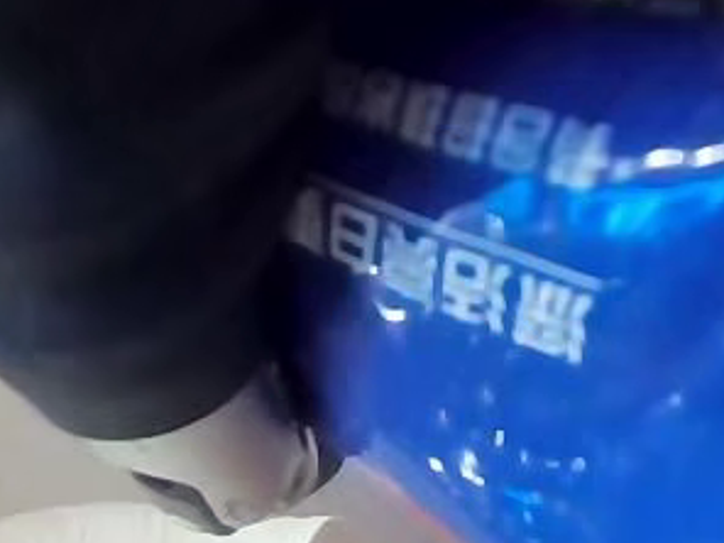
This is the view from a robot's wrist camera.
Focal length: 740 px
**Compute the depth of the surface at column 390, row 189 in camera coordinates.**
7.0cm

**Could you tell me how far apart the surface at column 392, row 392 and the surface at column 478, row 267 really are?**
1.7cm

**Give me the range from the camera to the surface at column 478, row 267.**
6.6cm

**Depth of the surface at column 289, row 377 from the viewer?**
8.5cm

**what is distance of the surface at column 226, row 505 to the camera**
8.9cm

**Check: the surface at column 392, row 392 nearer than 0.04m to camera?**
nope

